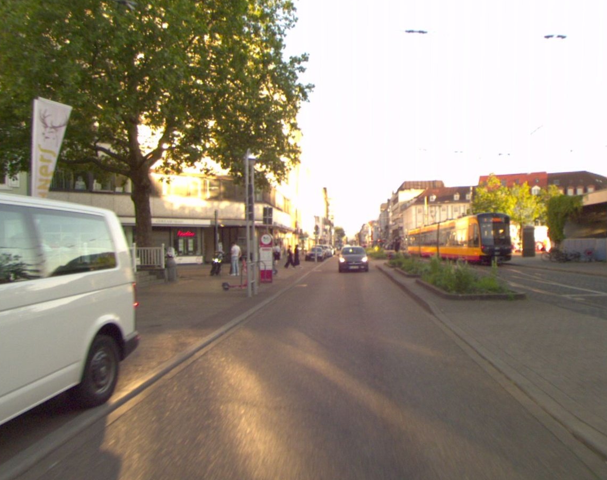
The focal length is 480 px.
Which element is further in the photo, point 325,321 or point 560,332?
point 325,321

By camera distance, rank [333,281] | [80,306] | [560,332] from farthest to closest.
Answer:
[333,281] > [560,332] > [80,306]

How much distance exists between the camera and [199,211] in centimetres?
3648

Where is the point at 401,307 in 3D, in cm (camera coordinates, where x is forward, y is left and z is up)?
(1206, -255, -174)

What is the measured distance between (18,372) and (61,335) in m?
0.57

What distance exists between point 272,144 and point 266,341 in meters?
14.1

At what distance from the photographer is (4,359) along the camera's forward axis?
3.50 metres

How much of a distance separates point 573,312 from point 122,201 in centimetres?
2944

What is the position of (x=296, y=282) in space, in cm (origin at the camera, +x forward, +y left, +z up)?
(2155, 20, -191)

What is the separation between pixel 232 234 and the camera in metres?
47.4

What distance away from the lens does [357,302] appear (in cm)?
1352

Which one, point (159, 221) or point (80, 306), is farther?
point (159, 221)

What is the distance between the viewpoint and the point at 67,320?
168 inches

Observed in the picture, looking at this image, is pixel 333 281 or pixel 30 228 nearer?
pixel 30 228

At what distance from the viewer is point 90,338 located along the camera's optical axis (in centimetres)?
459

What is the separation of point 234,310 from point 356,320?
11.7 feet

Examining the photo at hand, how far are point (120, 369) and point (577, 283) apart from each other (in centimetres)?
1566

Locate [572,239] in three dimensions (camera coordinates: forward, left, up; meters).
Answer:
(34.50, -20.28, 0.01)

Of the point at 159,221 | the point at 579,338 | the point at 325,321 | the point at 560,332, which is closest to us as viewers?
the point at 579,338

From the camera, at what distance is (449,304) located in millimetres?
11145

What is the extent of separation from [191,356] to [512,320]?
6.08 meters

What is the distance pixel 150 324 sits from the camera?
34.2ft

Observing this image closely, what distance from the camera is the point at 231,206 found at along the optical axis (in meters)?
38.2
